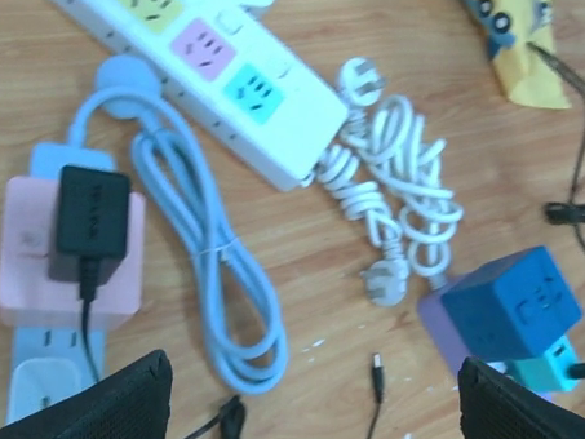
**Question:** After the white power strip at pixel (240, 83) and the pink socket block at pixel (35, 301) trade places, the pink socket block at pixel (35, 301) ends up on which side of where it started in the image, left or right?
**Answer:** Right

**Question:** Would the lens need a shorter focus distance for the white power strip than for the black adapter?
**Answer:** No

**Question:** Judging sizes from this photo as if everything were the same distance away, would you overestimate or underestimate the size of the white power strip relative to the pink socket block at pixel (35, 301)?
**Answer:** Underestimate

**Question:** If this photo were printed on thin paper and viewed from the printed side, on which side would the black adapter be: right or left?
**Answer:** Left

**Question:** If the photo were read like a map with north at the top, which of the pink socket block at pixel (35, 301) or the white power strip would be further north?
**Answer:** The white power strip

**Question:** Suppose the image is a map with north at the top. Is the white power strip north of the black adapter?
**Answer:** Yes

